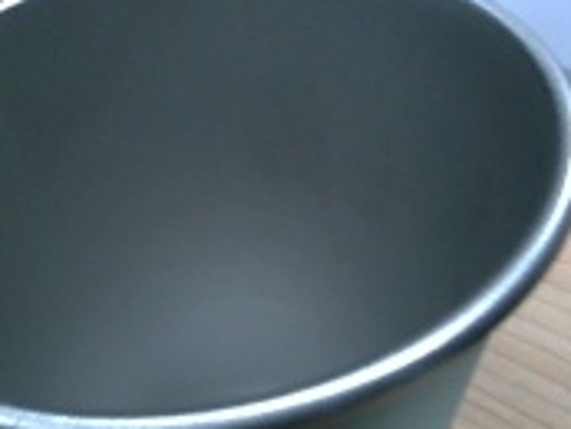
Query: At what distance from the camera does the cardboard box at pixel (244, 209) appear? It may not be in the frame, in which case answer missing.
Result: missing
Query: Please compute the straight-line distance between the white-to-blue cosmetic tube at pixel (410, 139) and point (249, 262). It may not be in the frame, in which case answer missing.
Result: missing
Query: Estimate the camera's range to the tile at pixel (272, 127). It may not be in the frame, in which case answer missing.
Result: missing
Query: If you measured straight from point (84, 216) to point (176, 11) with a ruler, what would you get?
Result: 1.6 in
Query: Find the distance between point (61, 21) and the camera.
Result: 4.4 in
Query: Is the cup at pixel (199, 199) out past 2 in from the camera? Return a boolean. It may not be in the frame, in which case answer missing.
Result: true
